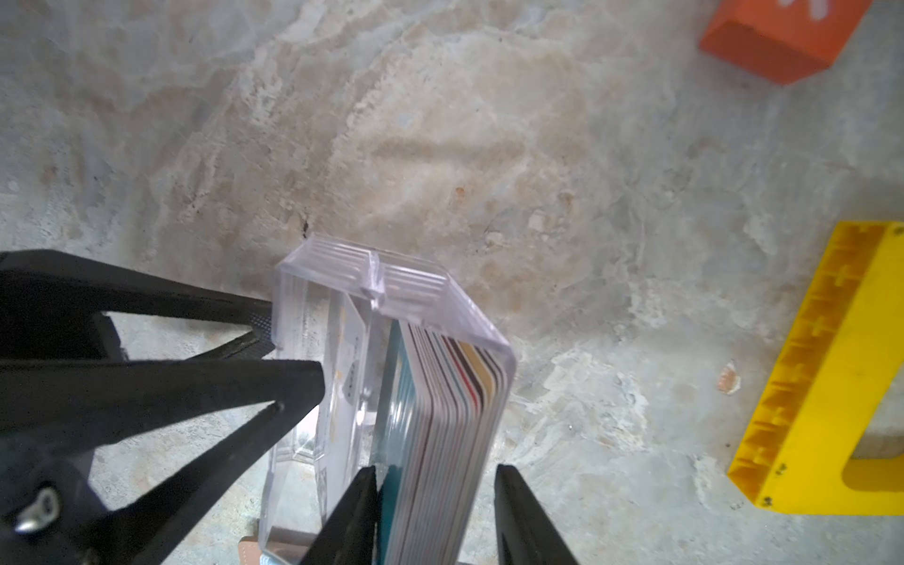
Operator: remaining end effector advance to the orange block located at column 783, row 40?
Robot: Roughly 4.3cm.
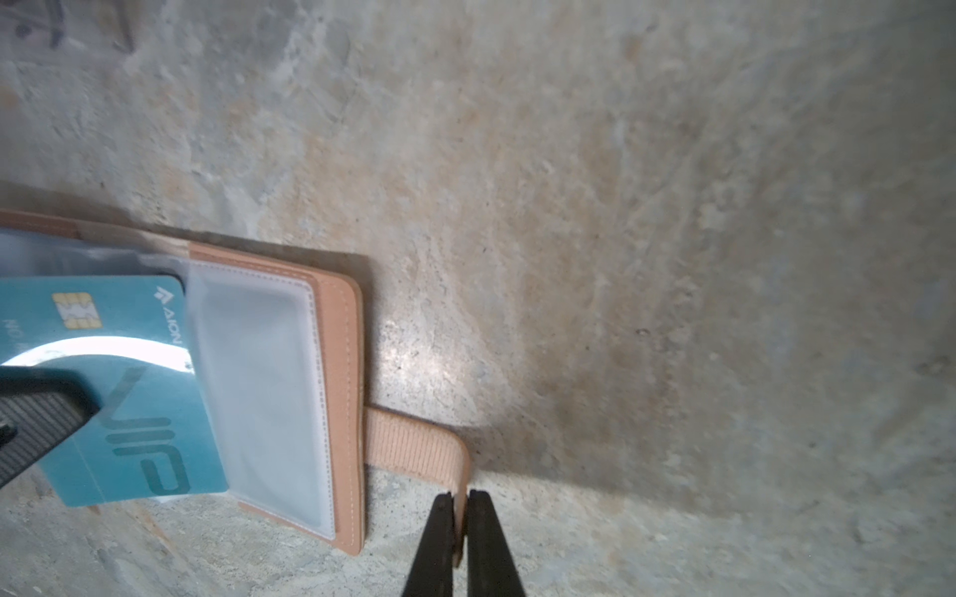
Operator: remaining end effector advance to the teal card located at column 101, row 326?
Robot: Roughly 3.9cm.
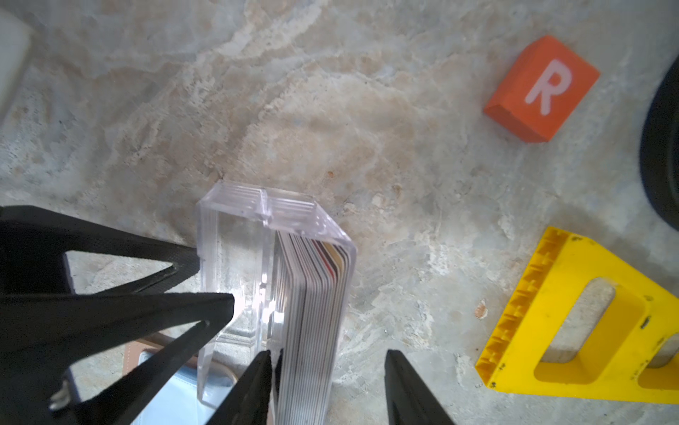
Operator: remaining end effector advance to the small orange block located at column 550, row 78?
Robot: Roughly 5.7cm.
